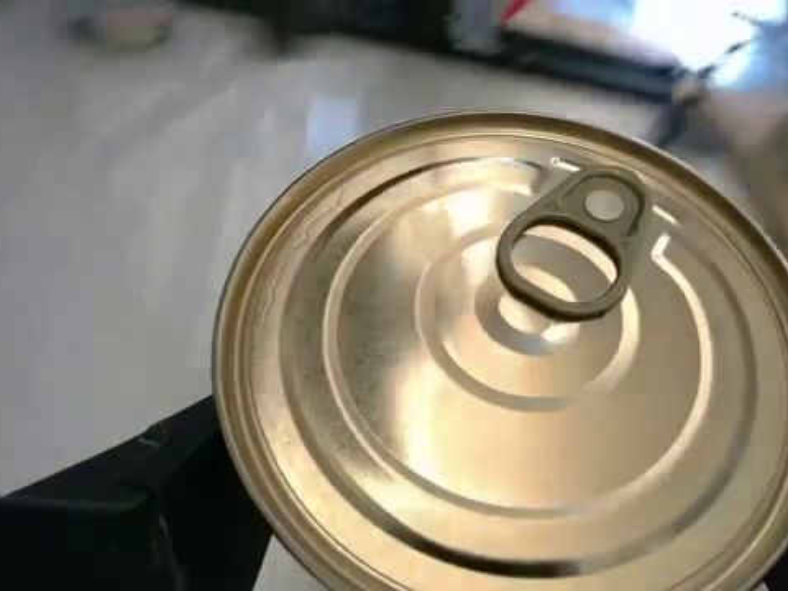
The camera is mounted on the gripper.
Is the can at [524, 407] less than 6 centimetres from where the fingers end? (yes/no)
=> yes
